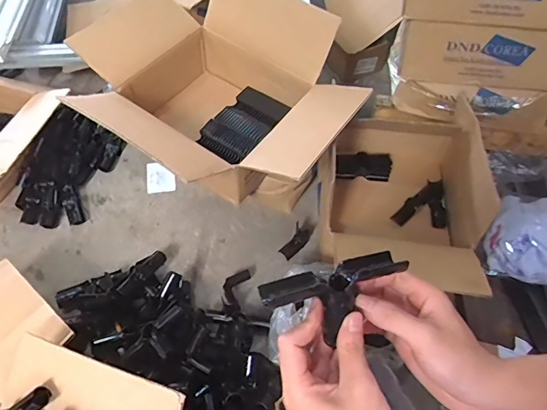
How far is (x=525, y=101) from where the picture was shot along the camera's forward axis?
0.907m

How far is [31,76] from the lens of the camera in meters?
1.306

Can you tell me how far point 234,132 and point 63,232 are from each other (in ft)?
1.470

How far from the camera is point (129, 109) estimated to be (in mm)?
814

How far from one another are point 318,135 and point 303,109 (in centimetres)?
5.9

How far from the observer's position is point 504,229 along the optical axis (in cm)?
90.2

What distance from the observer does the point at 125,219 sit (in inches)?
40.78

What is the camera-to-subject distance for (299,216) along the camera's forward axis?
1050mm

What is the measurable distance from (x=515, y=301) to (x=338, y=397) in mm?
722

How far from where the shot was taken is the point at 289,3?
0.872m

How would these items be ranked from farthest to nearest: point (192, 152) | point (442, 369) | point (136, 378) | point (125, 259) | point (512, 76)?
point (125, 259) → point (512, 76) → point (192, 152) → point (136, 378) → point (442, 369)

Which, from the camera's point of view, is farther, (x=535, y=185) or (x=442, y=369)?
(x=535, y=185)

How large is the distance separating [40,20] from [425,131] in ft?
3.514

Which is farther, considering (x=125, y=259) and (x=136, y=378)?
(x=125, y=259)

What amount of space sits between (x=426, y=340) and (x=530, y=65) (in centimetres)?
70.2

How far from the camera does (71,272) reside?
3.096 feet

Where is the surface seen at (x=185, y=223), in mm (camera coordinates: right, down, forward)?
(-202, 43, 1027)

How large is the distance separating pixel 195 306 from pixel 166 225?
21.7 centimetres

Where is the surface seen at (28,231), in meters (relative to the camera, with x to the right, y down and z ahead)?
(-0.549, 0.059, 0.998)

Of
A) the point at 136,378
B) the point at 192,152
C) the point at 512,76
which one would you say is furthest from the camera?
the point at 512,76

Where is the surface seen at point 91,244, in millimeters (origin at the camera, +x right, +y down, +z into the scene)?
(-407, 89, 998)

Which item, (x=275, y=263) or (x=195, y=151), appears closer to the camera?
(x=195, y=151)

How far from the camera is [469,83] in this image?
35.21 inches
